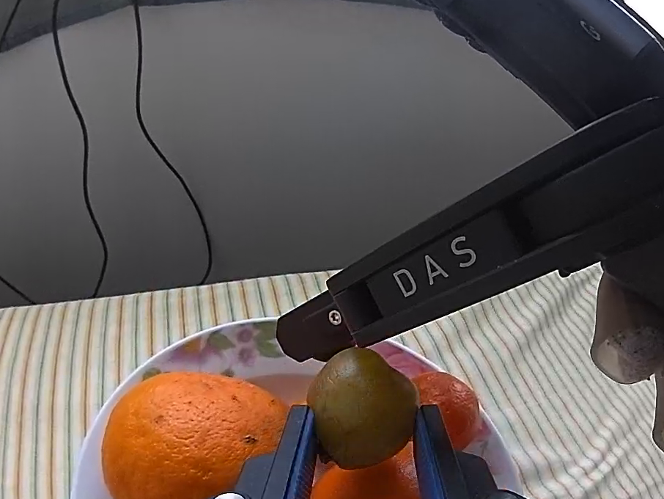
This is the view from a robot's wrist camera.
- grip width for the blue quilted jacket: no blue quilted jacket in view
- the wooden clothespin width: not visible
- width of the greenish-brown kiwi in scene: 2.9 cm
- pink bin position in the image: no pink bin visible
